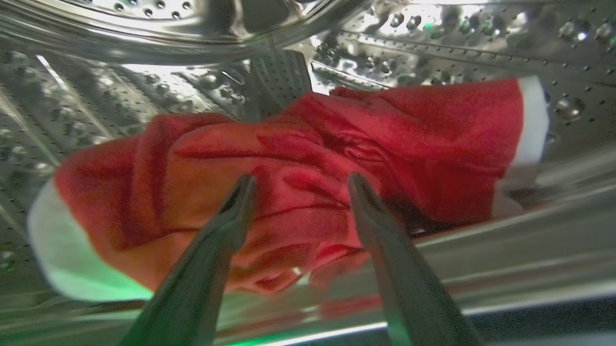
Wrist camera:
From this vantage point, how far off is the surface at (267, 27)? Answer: 28.5 cm
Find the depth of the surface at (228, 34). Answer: 27.7 cm
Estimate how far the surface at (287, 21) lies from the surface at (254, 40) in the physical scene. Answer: 4.5 cm
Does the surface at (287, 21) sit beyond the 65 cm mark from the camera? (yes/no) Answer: no
